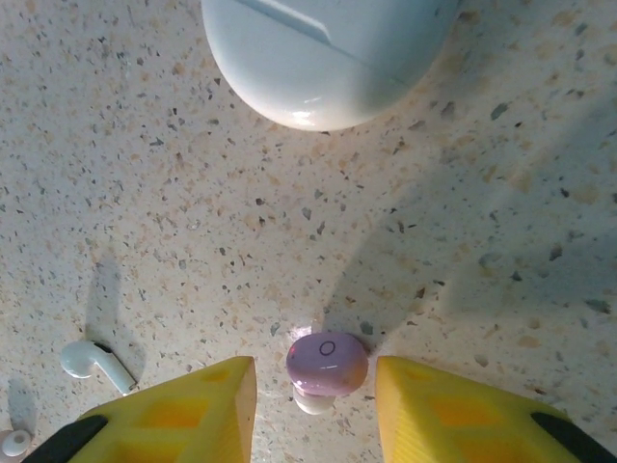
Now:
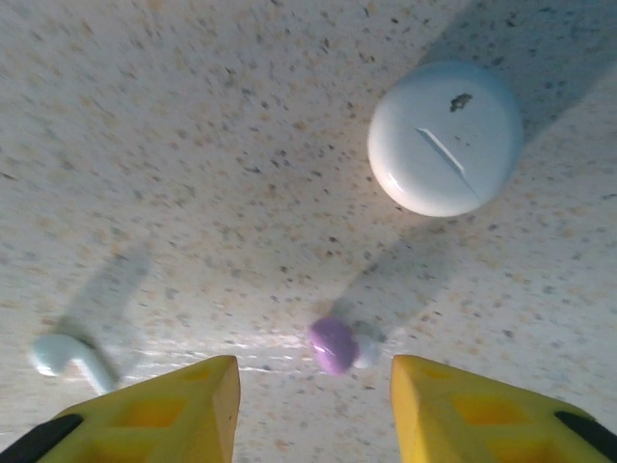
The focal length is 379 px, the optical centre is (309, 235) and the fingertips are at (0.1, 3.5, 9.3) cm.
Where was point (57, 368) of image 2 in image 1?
[82, 372]
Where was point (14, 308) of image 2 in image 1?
[62, 320]
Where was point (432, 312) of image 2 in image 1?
[433, 283]
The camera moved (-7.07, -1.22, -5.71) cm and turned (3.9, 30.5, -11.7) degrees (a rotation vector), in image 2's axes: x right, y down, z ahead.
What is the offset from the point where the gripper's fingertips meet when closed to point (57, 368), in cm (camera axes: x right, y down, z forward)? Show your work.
In image 1: (82, 372)
Lens distortion: small
Corrected for the turn = (82, 372) rotated by (-3.9, -30.5, 11.7) degrees = (-477, 409)
Parallax in x = -477 - 57 = -534 px
Pixels from centre = -477 - 309 = -786 px
Depth = (focal length * move right - pixels from centre * move ahead) / parallax = (379 * (-7.07) - (-786) * (-5.71)) / (-534) = (-2679.53 - 4488.06) / (-534) = -7167.59 / (-534) = 13.4 cm
Right of the camera ≈ -9.1 cm
Down from the camera ≈ 4.8 cm
From the fingertips = (right, down, depth) - fingertips = (-9.1, 4.8, 13.4) - (0.1, 3.5, 9.3) = (-9.2, 1.3, 4.1) cm
Would closing now pinch that exact spot? no
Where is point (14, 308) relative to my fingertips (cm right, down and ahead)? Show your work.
In image 1: (62, 320)
Lens distortion: small
Corrected for the turn = (62, 320) rotated by (-3.9, -30.5, 11.7) degrees = (-507, 304)
Parallax in x = -507 - 14 = -521 px
Pixels from centre = -507 - 309 = -816 px
Depth = (focal length * move right - pixels from centre * move ahead) / parallax = (379 * (-7.07) - (-816) * (-5.71)) / (-521) = (-2679.53 - 4659.36) / (-521) = -7338.89 / (-521) = 14.1 cm
Right of the camera = (x - centre x) * depth / focal length = (14 - 309) * 14.1 / 379 = -11.0 cm
Down from the camera = (y - centre y) * depth / focal length = (308 - 235) * 14.1 / 379 = 2.7 cm
From the fingertips = (right, down, depth) - fingertips = (-11.0, 2.7, 14.1) - (0.1, 3.5, 9.3) = (-11.1, -0.8, 4.8) cm
Would closing now pinch that exact spot? no
